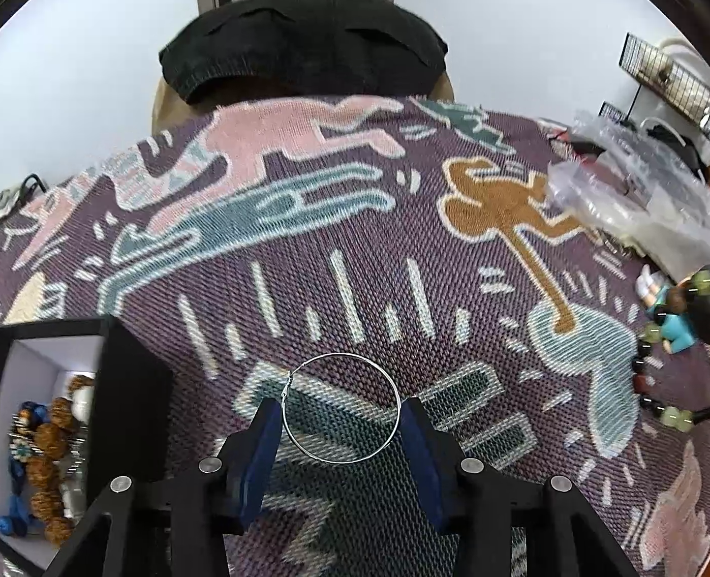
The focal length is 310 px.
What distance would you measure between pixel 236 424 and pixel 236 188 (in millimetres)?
181

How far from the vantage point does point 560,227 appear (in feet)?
0.759

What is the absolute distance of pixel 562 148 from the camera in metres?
0.336

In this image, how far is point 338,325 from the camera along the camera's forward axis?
16.2 cm

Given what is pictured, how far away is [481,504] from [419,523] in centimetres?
7.0

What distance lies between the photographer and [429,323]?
166 millimetres

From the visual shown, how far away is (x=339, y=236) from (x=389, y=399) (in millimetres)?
107

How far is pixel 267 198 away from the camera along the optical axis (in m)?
0.221

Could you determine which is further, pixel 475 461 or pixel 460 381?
pixel 460 381

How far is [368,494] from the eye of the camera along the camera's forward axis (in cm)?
11.3

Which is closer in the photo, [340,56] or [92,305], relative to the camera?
[92,305]

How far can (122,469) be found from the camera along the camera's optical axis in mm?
75

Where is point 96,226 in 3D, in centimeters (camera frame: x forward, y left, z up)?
(20.7, 22.9, 6.4)

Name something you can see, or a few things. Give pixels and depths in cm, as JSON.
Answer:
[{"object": "black box", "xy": [133, 377], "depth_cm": 9.8}, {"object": "purple woven cloth", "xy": [337, 255], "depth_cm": 19.0}]

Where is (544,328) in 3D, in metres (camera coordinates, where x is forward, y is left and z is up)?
(0.169, -0.119, -0.021)

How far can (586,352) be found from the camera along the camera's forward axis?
0.161 m

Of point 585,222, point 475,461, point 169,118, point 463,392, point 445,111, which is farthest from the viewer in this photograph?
point 169,118

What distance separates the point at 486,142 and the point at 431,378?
0.290m
